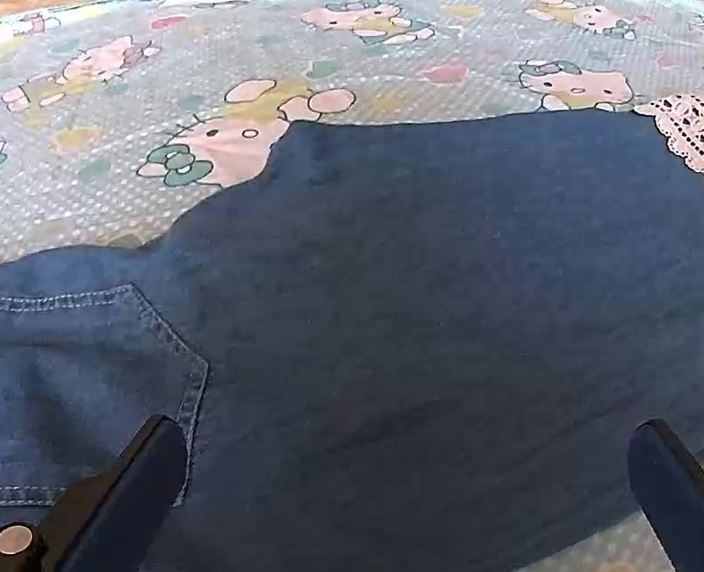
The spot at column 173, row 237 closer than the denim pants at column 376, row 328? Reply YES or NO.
NO.

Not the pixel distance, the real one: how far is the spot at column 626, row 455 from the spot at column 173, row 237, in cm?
20.7 cm.

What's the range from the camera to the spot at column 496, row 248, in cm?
23.7 cm.

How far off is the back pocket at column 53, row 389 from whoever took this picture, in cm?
17.1 cm.

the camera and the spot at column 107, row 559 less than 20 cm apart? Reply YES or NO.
YES.

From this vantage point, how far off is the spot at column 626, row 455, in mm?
168 mm.

